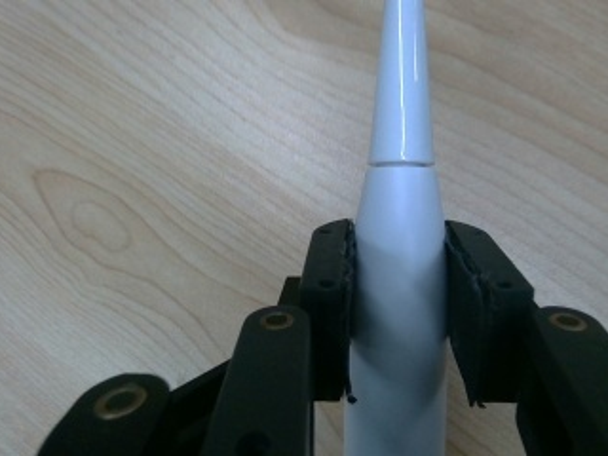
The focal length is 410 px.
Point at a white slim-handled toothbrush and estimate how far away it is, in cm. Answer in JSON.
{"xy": [396, 417], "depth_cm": 9.2}
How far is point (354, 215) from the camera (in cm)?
13.6
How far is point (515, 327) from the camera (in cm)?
7.5
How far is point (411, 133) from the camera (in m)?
0.092
